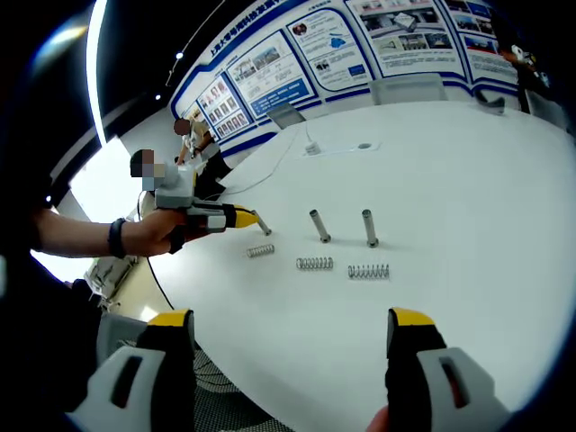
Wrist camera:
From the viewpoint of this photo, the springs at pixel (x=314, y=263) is 10.3 inches away.
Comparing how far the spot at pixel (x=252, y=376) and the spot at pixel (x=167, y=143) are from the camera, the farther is the spot at pixel (x=167, y=143).
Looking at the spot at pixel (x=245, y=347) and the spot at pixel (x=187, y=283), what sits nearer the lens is the spot at pixel (x=245, y=347).
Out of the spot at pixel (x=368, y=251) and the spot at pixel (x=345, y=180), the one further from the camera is the spot at pixel (x=345, y=180).
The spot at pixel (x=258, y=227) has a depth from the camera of 15.9 inches.
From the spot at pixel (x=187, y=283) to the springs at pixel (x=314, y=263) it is 11.9 inches.
